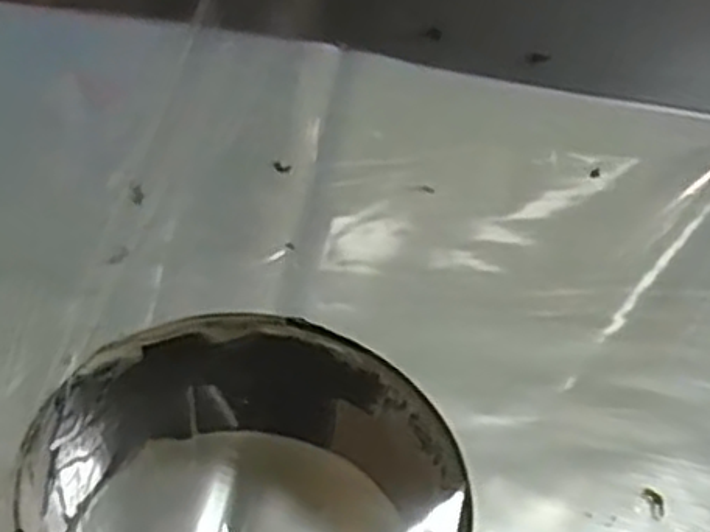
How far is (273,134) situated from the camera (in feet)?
2.222

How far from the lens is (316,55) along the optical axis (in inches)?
29.53

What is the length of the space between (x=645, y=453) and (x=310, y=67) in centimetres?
36.6

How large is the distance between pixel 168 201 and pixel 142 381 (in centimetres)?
21.3

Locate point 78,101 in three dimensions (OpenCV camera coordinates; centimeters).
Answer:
(-19.4, -11.5, 68.4)

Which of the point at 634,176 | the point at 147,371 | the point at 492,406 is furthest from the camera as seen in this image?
the point at 634,176

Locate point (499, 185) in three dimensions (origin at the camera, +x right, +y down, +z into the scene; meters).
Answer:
(0.094, -0.052, 0.676)

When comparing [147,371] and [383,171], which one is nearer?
[147,371]

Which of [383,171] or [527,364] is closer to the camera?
[527,364]

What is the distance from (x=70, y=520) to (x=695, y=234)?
453 mm

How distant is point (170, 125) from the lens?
2.189ft

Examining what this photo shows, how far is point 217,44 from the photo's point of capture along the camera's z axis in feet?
2.349

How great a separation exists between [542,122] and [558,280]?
113 millimetres

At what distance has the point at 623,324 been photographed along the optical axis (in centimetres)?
64.9

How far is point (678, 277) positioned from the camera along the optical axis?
2.174ft

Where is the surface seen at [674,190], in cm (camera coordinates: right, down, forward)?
(21.0, -4.8, 68.7)

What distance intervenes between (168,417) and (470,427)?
6.48 inches

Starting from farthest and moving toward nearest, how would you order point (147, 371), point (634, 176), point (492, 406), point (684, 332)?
point (634, 176), point (684, 332), point (492, 406), point (147, 371)

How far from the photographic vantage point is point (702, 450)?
0.557 metres

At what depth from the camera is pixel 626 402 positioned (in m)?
0.576

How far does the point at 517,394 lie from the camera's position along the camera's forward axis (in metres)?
0.563

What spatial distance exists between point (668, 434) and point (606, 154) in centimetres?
21.4

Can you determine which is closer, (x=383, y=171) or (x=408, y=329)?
(x=408, y=329)
